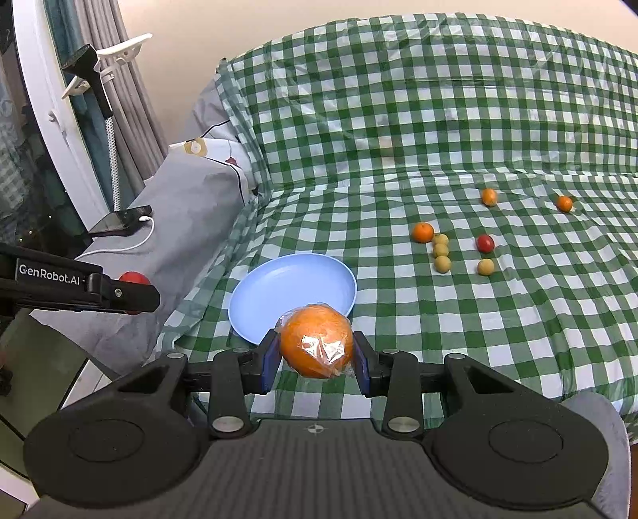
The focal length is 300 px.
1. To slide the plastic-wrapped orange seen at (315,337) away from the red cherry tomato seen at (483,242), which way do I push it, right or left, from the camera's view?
Left
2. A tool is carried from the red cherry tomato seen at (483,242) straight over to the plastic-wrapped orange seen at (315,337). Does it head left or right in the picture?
Left
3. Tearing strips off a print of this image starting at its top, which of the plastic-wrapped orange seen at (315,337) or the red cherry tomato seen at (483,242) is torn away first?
The red cherry tomato
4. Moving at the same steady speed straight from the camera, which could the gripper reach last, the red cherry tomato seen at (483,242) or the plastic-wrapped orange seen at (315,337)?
The red cherry tomato
